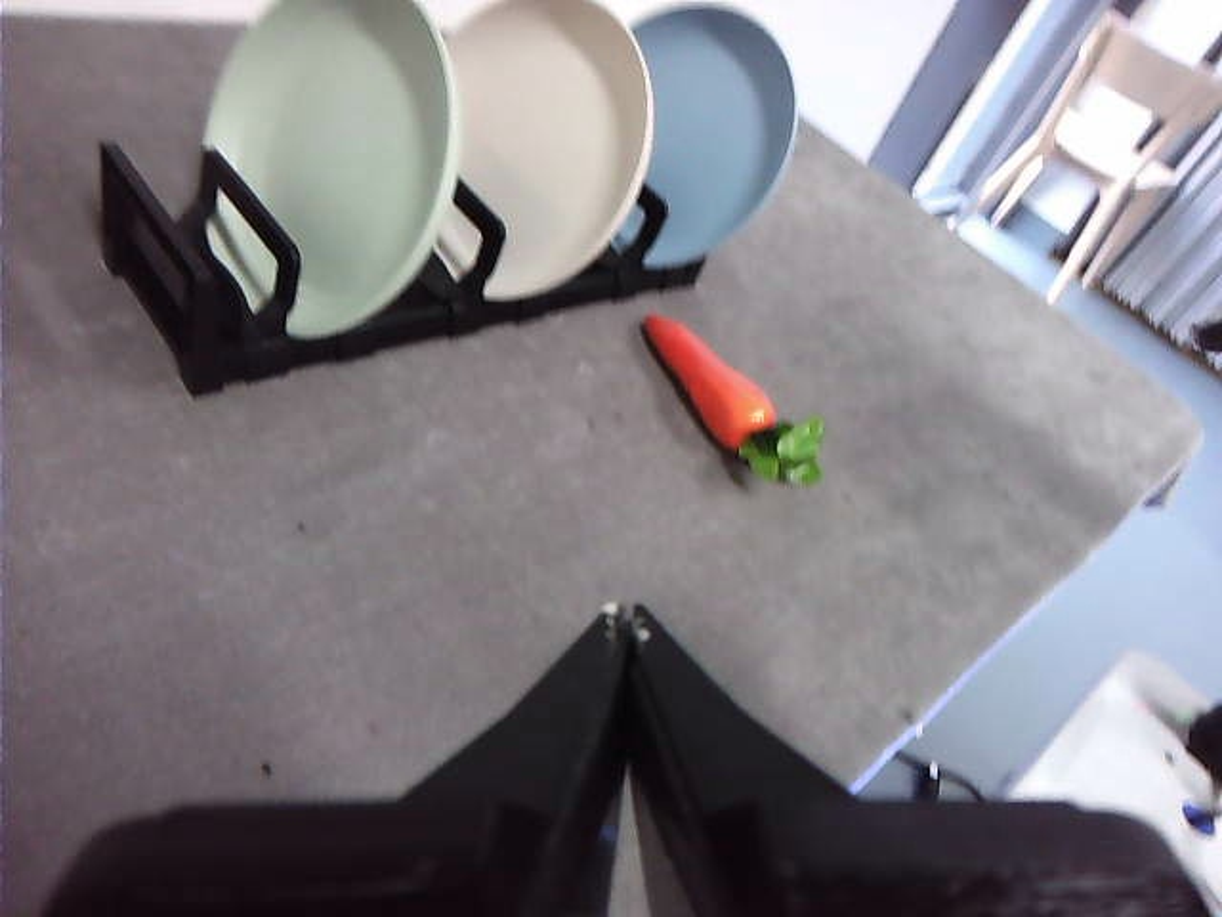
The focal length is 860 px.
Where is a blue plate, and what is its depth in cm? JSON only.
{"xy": [718, 71], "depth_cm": 65.8}
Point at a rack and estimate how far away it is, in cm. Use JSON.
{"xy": [222, 342], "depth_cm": 45.6}
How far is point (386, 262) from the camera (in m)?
0.461
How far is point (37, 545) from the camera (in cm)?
37.3
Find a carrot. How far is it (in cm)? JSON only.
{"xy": [736, 409], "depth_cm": 55.8}
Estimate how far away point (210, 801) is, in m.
0.328
